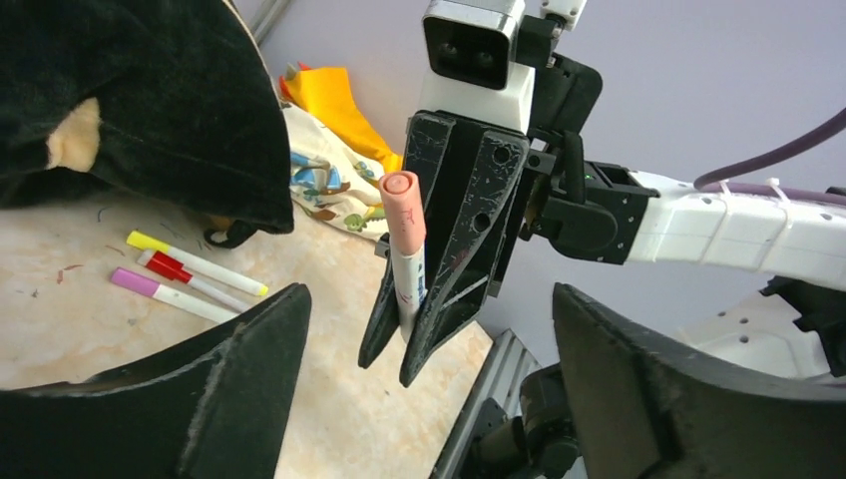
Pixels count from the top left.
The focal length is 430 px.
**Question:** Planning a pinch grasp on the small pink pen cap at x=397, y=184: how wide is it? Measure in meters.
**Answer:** Measured across, the small pink pen cap at x=397, y=184 comes to 0.01 m.

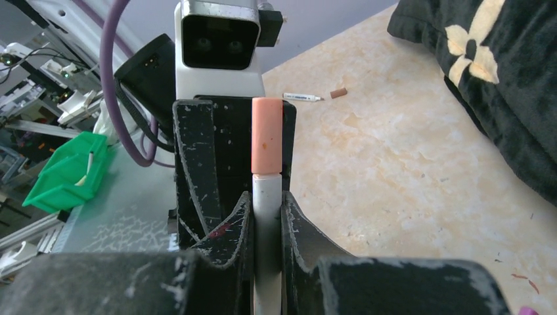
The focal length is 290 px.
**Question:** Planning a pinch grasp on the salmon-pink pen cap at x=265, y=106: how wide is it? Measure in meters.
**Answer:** Measured across, the salmon-pink pen cap at x=265, y=106 comes to 0.01 m.

